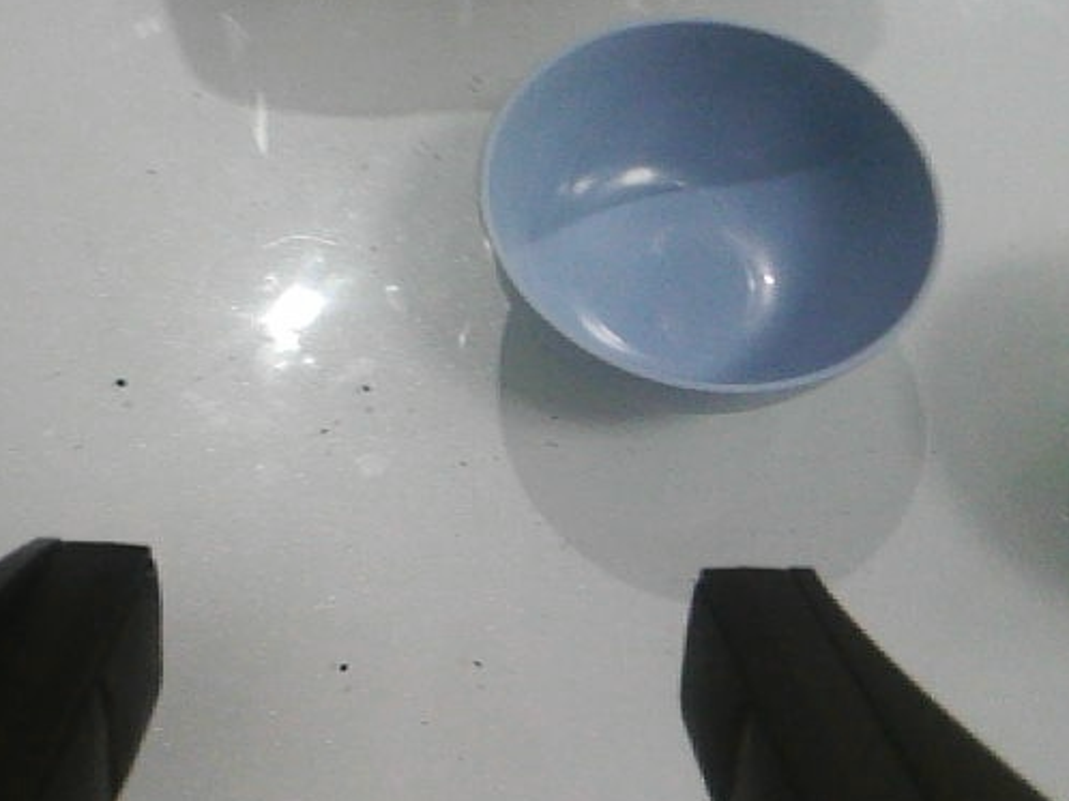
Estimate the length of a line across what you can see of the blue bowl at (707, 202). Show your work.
Physical size: about 13.2 cm
Opposite edges: (485, 150), (930, 262)
Size in the image = sqrt((930 - 485)^2 + (262 - 150)^2) = 459 px
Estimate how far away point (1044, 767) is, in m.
0.292
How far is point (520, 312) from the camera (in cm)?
31.0
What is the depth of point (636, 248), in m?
0.361
